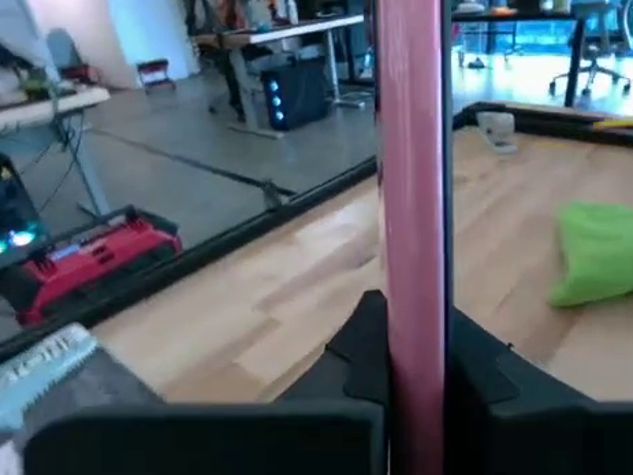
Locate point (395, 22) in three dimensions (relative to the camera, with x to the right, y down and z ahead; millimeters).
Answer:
(11, -31, 63)

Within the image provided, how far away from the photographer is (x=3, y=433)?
0.330 m

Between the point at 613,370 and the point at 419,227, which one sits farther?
the point at 613,370

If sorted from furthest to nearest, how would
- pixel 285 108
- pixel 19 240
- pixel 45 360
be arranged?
pixel 285 108
pixel 19 240
pixel 45 360

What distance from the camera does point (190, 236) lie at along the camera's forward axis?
217.8 cm

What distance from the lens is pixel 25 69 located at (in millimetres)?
2724

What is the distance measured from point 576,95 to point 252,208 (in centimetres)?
242.1

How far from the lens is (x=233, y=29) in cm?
329.1

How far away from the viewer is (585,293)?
1.145 ft

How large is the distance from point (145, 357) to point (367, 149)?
2686 mm

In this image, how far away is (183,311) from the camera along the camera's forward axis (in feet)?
1.426

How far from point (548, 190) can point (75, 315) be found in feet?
1.849

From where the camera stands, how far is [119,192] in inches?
107.25

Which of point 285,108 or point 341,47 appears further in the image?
point 341,47

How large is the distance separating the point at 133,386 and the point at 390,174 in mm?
347

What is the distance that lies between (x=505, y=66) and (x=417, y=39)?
4486 mm

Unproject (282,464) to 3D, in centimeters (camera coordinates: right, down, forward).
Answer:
(-0.3, 1.8, 3.6)

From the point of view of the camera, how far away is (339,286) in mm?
438

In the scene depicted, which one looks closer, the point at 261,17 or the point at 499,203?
the point at 499,203

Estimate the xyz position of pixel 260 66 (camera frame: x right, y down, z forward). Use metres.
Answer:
(-0.401, -1.260, 3.341)

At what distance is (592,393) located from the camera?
29.1 centimetres

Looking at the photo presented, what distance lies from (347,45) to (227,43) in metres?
1.183

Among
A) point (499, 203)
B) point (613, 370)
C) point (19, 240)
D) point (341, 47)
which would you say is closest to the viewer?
point (613, 370)
